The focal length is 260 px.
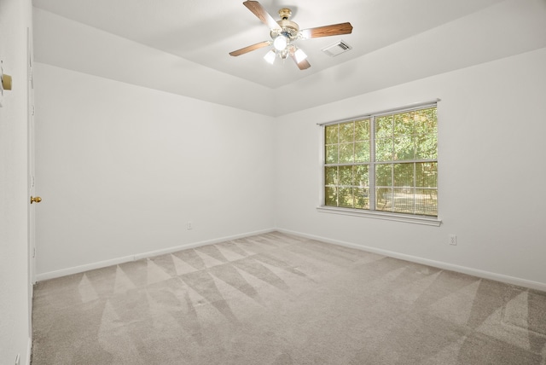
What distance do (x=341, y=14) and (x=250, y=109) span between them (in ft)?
9.12

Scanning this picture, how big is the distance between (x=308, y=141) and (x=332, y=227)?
1.72m

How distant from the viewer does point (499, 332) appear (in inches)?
79.4

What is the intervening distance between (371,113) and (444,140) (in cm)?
116

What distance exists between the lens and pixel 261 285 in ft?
9.45

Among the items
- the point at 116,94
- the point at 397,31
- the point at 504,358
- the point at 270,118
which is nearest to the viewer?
the point at 504,358

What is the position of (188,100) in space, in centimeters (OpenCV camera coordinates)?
(-143, -139, 432)

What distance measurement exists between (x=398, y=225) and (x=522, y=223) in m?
1.34

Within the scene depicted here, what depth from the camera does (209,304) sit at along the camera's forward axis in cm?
244

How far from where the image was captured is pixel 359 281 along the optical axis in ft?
9.77

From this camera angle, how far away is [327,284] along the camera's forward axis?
2.91 m

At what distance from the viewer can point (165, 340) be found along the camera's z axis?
192 cm

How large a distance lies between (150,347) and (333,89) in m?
4.19

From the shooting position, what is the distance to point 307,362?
1.69 metres

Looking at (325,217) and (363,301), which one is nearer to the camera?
(363,301)

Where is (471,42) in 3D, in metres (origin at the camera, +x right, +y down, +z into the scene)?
(2.23, -1.58, 2.88)

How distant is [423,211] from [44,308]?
4607mm

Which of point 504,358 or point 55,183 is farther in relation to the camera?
point 55,183

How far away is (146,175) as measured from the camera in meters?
3.90

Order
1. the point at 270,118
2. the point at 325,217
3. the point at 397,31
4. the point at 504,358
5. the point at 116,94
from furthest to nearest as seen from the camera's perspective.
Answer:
the point at 270,118, the point at 325,217, the point at 116,94, the point at 397,31, the point at 504,358

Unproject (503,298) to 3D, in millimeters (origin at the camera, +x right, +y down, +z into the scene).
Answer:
(2314, 1159, 2568)

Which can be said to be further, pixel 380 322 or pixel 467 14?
pixel 467 14

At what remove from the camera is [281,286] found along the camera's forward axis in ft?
9.30
